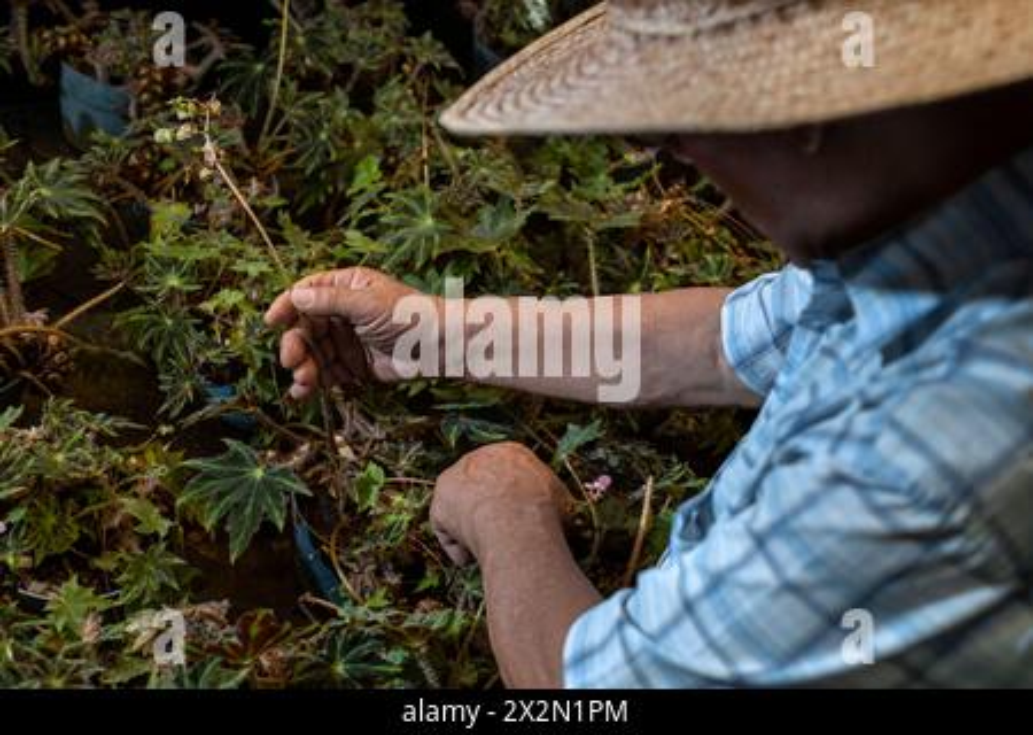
(1) Looking at the serrated leaf at (239, 494), how wide is it?
Solution: 0.3 ft
(2) depth from camera for the serrated leaf at (239, 494)
Solution: 5.9 ft
